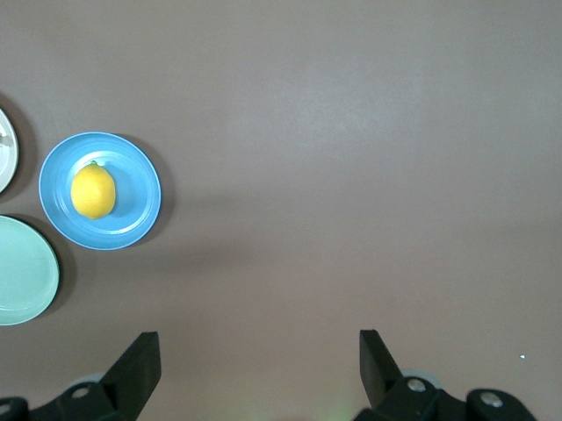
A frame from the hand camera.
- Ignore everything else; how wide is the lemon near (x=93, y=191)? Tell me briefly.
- My estimate is 6.9 centimetres.
